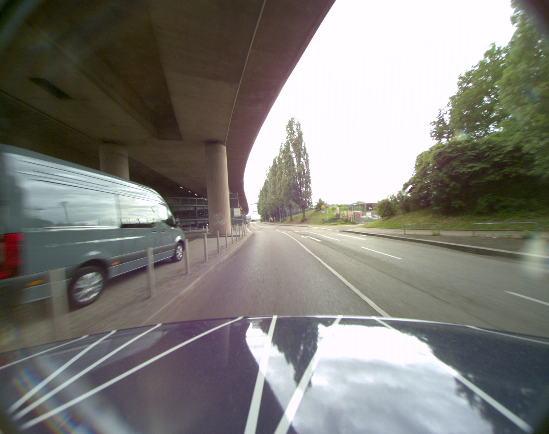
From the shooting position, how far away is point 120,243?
428 centimetres

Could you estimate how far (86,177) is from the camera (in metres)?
3.73

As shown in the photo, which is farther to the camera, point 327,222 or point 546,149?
point 327,222

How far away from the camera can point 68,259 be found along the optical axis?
125 inches

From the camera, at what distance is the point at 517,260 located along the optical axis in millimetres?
6201

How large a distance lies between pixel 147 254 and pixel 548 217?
19.5 meters

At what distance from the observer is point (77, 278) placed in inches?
134

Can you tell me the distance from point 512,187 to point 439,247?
29.2ft

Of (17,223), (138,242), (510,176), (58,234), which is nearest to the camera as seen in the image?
(17,223)

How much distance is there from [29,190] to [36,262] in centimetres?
104

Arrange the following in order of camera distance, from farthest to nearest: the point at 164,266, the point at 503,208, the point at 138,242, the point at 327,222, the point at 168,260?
the point at 327,222 → the point at 503,208 → the point at 164,266 → the point at 168,260 → the point at 138,242

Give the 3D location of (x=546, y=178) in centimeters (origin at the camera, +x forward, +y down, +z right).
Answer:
(1002, -210, 1406)

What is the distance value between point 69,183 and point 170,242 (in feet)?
11.1

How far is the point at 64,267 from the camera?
3094 millimetres

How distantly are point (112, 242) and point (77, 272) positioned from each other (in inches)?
34.7

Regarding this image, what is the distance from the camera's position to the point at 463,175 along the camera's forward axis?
42.9 ft

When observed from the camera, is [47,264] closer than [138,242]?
Yes

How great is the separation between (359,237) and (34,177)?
55.1 feet

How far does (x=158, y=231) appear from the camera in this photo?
588 centimetres

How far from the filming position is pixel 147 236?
208 inches

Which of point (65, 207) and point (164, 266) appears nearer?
point (65, 207)

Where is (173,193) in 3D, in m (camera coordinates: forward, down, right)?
(52.86, -7.00, -28.10)

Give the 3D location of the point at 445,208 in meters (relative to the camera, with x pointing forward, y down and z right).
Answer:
(14.92, -0.79, 13.14)
